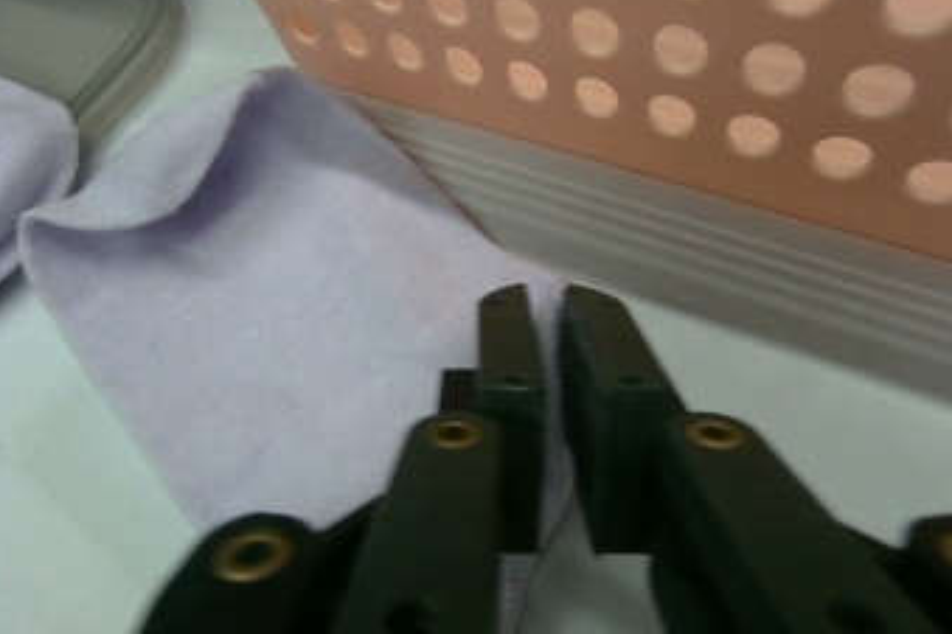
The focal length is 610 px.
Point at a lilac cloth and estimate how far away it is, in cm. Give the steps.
Position in the image: (259, 270)
Edge pixels: (122, 412), (433, 186)
Size in pixels = √((433 - 122)² + (412 - 186)²) = 384 px
Physical size ≈ 7.2 cm
Depth = focal length × physical size / size in pixels = 610 × 7.2 / 384 = 11.4 cm
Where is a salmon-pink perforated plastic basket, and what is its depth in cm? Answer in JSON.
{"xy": [846, 93], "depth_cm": 9.3}
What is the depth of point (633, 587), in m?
0.10
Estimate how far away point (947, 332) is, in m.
0.11
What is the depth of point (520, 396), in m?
0.08
